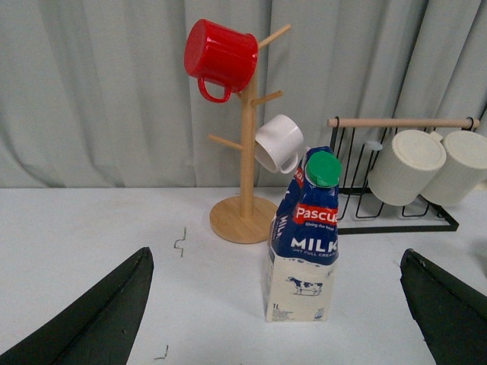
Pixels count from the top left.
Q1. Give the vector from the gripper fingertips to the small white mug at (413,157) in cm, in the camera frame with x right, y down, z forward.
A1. (22.2, -6.2, 30.9)

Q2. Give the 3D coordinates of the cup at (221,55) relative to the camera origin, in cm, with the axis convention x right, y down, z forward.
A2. (-2.6, -15.0, 34.4)

